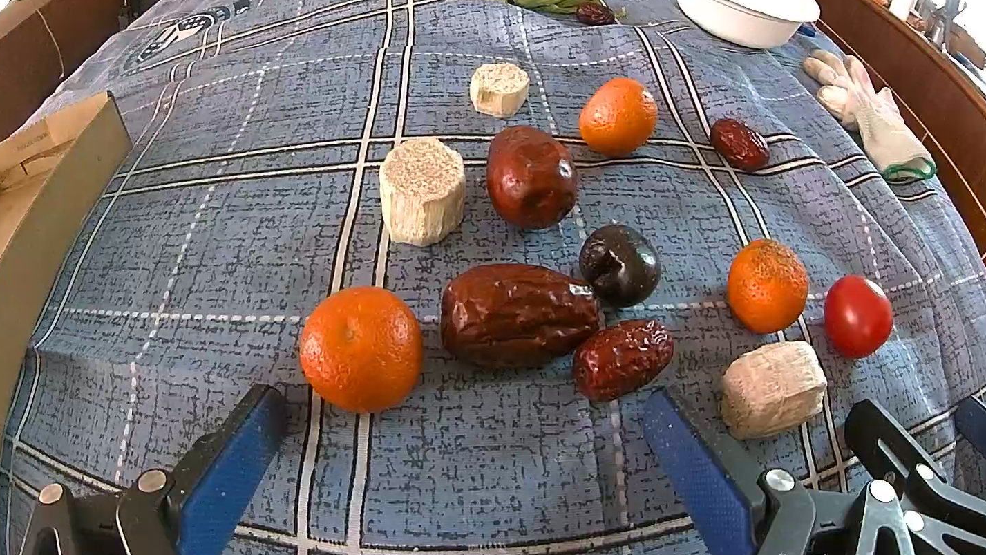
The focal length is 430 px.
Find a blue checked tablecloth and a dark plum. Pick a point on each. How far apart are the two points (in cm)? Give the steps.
Blue checked tablecloth: at (469, 491), depth ≈ 9.7 cm
Dark plum: at (619, 264), depth ≈ 11.9 cm
Difference across the image ≈ 7.2 cm
Depth difference = 11.9 - 9.7 = 2.2 cm
Distance = sqrt(difference across the image^2 + depth difference^2) = sqrt(7.2^2 + 2.2^2) = 7.5 cm
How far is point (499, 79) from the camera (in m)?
0.180
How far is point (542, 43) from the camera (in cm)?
22.2
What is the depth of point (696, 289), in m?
0.133
